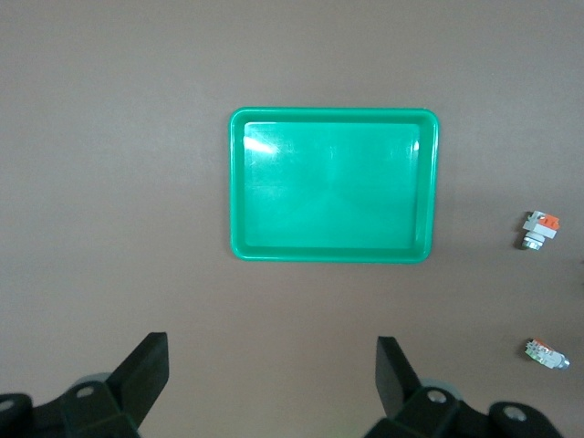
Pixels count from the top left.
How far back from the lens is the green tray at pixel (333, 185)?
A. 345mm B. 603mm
B.
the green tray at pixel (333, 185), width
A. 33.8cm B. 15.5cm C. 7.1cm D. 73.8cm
A.
